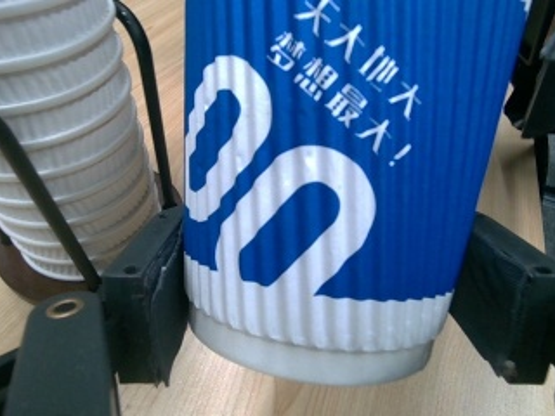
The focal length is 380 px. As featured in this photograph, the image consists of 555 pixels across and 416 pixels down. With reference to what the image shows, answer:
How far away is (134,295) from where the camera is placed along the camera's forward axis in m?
0.066

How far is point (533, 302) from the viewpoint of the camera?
0.066m

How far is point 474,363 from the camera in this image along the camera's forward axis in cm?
19.3

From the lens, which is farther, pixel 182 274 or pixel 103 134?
pixel 103 134

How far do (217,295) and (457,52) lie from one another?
54mm

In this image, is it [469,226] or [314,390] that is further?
[314,390]

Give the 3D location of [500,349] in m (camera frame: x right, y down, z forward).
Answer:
(0.043, 0.027, 0.072)

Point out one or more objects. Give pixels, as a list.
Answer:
- black wire holder (21, 163)

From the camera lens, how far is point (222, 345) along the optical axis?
2.79 inches

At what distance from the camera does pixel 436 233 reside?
63mm

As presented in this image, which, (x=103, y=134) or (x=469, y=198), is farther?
(x=103, y=134)

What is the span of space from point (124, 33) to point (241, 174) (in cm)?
43.0

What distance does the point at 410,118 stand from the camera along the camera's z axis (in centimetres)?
5.4

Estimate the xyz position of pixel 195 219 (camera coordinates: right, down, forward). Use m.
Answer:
(-0.015, 0.002, 0.069)

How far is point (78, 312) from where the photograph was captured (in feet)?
0.204

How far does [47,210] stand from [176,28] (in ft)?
1.149

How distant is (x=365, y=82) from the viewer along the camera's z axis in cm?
5.2

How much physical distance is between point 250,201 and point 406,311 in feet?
0.108
